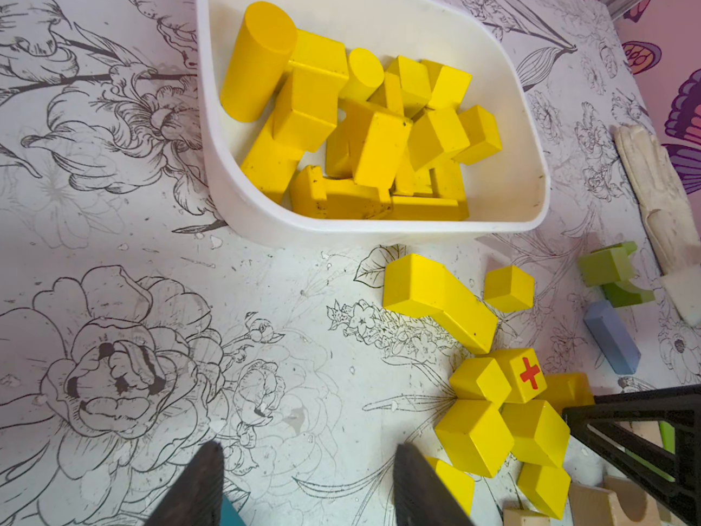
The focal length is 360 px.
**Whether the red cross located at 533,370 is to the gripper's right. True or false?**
true

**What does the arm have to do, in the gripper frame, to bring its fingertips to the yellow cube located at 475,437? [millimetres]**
In the end effector's own frame, reaching the yellow cube located at 475,437 takes a move of 99mm to the right, 101mm down and 87mm forward.

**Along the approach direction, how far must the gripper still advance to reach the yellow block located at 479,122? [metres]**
Estimated 0.225m.

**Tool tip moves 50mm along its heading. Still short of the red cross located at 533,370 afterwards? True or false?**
true

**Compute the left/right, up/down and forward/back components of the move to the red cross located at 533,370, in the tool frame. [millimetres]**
The fingertips will meet the red cross located at 533,370 after a gripper-frame move of 157mm to the right, 94mm down and 133mm forward.

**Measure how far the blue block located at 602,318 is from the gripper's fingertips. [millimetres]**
About 360mm straight-line.

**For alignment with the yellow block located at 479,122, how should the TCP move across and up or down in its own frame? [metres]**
The alignment correction needed for the yellow block located at 479,122 in the gripper's own frame is 0.126m to the right and 0.049m up.

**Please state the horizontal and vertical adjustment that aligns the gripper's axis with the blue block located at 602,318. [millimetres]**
The in-plane displacement from the gripper axis to the blue block located at 602,318 amounts to 269mm to the right and 111mm down.

